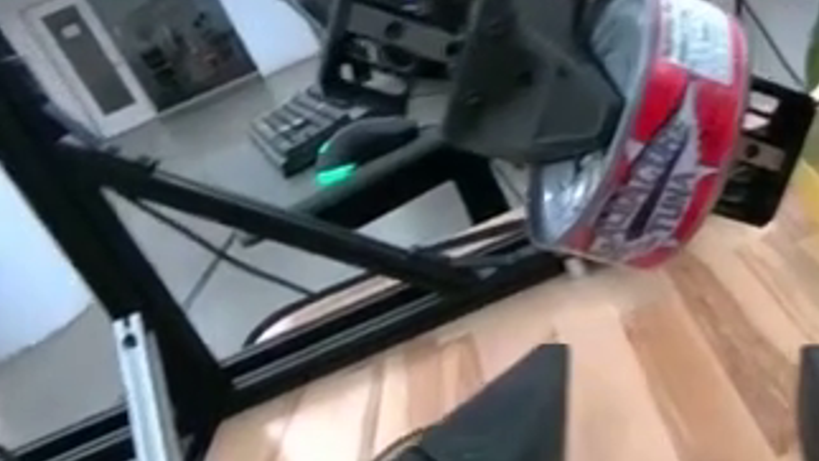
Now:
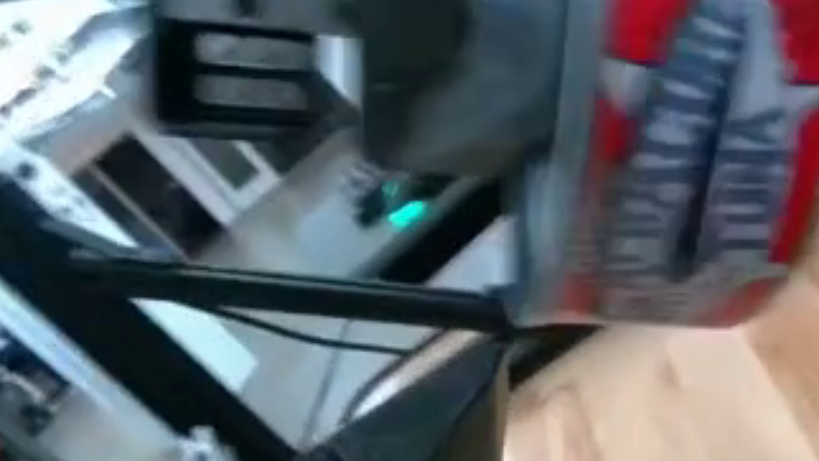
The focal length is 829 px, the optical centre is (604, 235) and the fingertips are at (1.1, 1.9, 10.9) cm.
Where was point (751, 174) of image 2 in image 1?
[675, 198]
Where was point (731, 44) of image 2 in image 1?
[679, 143]
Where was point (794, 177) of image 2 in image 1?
[691, 203]
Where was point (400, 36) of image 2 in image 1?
[486, 75]
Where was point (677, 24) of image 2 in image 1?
[660, 129]
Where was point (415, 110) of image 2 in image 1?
[485, 119]
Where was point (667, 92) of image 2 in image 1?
[649, 157]
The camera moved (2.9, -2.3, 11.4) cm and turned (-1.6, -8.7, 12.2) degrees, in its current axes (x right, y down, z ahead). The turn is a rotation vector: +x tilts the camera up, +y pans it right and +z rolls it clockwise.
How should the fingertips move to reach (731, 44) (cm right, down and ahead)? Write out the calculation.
In image 1: (679, 143)
Lens distortion: too large to triangulate
Depth by eye ≈ 9.2 cm
Right of the camera = (x − centre x) × depth ÷ focal length = (731 − 604) × 9.2 ÷ 829 = 1.4 cm
Down from the camera = (y − centre y) × depth ÷ focal length = (44 − 235) × 9.2 ÷ 829 = -2.1 cm
From the fingertips = (right, down, depth) − fingertips = (1.4, -2.1, 9.2) − (1.1, 1.9, 10.9) = (0.3, -4.0, -1.7) cm
Between the fingers? no
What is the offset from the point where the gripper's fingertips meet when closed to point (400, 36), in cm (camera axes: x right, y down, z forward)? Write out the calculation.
In image 1: (486, 75)
Lens distortion: small
With the camera's turn undone = (486, 75) rotated by (1.6, 8.7, -12.2) degrees = (578, 68)
Parallax in x = 578 − 400 = 178 px
Pixels from centre = 578 − 604 = -26 px
Depth = (focal length × move right − pixels from centre × move ahead) ÷ parallax = (829 × 2.9 − (-26) × 11.4) ÷ 178 = (2404.1 − (-296.4)) ÷ 178 = 2700.5 ÷ 178 = 15.2 cm
Right of the camera = (x − centre x) × depth ÷ focal length = (400 − 604) × 15.2 ÷ 829 = -3.7 cm
Down from the camera = (y − centre y) × depth ÷ focal length = (36 − 235) × 15.2 ÷ 829 = -3.6 cm
From the fingertips = (right, down, depth) − fingertips = (-3.7, -3.6, 15.2) − (1.1, 1.9, 10.9) = (-4.8, -5.5, 4.3) cm
Between the fingers? no
